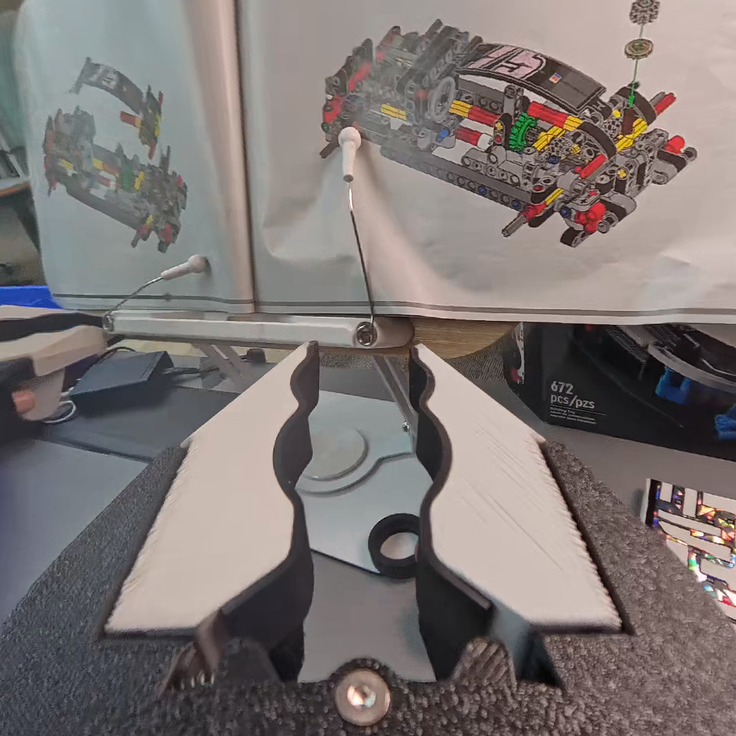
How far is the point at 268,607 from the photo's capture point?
0.218 feet

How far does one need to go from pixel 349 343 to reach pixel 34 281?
15.697 ft

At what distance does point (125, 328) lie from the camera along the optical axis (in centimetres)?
30.1

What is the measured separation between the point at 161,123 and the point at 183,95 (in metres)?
0.024

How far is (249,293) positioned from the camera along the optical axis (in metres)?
0.258

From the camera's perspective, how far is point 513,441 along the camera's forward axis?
0.310 ft

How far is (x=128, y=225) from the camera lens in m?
0.300

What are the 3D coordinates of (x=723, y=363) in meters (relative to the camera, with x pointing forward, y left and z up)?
(0.284, -0.216, 0.002)

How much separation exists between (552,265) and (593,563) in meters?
0.152

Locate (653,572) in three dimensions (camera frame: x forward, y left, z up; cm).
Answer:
(6.8, -4.3, -3.1)

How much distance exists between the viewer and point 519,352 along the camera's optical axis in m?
0.392

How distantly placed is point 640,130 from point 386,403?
301 mm

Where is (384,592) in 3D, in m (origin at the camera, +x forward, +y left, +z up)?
(0.288, -0.010, -0.143)

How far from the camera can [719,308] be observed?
171mm

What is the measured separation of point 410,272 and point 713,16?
13.4 centimetres

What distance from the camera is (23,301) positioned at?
27.31 inches

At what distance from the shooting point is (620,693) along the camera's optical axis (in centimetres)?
5.3
